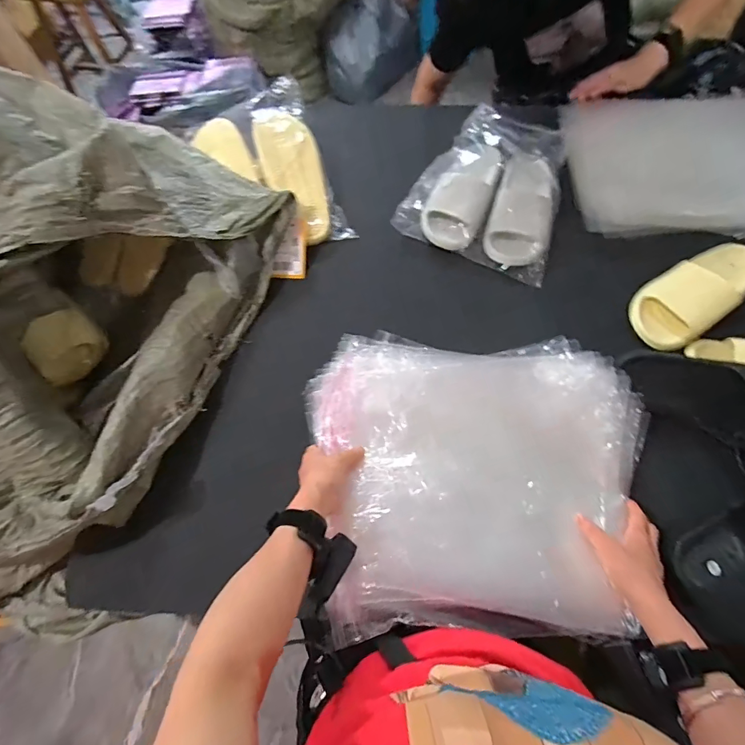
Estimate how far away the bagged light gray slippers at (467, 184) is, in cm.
76.7
